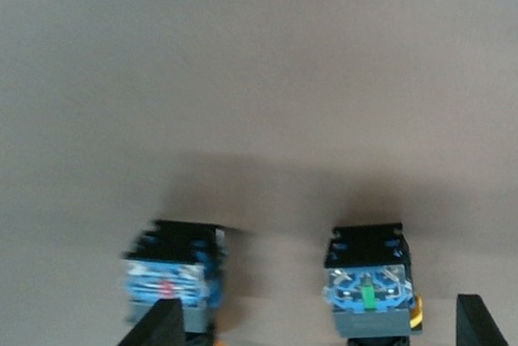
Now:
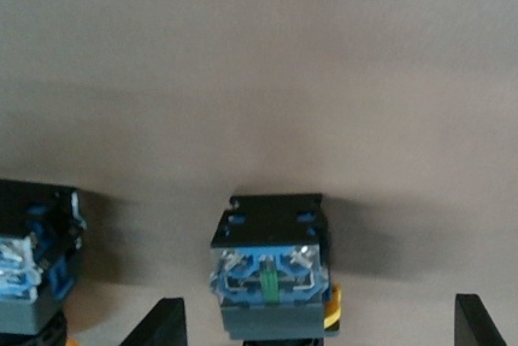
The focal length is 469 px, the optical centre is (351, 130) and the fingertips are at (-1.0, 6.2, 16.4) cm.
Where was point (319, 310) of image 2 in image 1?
[406, 314]
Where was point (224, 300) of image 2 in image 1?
[335, 307]
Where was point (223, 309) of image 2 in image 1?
[334, 314]
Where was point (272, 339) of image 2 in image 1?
[371, 337]
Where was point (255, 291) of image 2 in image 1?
[358, 299]
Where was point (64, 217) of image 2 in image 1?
[214, 247]
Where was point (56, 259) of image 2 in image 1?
[212, 278]
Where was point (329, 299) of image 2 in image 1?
[413, 305]
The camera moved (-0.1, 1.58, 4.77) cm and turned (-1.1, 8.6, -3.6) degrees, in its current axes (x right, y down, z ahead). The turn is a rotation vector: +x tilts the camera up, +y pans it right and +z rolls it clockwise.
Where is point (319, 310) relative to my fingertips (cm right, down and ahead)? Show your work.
Match in image 1: (406, 314)
Lens distortion: small
Without the rotation = (406, 314) rotated by (1.1, -8.6, 3.6) degrees = (324, 304)
Shift in y = 304 − 310 = -6 px, too small to triangulate
Estimated depth ≈ 14.9 cm
Right of the camera = (x − centre x) × depth / focal length = (319 − 351) × 14.9 / 469 = -1.0 cm
Down from the camera = (y − centre y) × depth / focal length = (310 − 130) × 14.9 / 469 = 5.7 cm
Offset = (right, down, depth) − fingertips = (-1.0, 5.7, 14.9) − (-1.0, 6.2, 16.4) = (0.0, -0.5, -1.5) cm
Between the fingers? yes
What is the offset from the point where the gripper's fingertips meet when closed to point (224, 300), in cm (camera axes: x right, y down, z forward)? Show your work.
Match in image 1: (335, 307)
Lens distortion: small
Without the rotation = (335, 307) rotated by (1.1, -8.6, 3.6) degrees = (253, 296)
Shift in x = 253 − 224 = 29 px
Pixels from centre = 253 − 351 = -98 px
Depth = (focal length × move right − pixels from centre × move ahead) / shift = (469 × (-0.1) − (-98) × 4.77) / 29 = (-46.9 − (-467.46)) / 29 = 420.56 / 29 = 14.5 cm
Right of the camera = (x − centre x) × depth / focal length = (224 − 351) × 14.5 / 469 = -3.9 cm
Down from the camera = (y − centre y) × depth / focal length = (300 − 130) × 14.5 / 469 = 5.3 cm
Offset = (right, down, depth) − fingertips = (-3.9, 5.3, 14.5) − (-1.0, 6.2, 16.4) = (-2.9, -0.9, -1.9) cm
Between the fingers? maybe
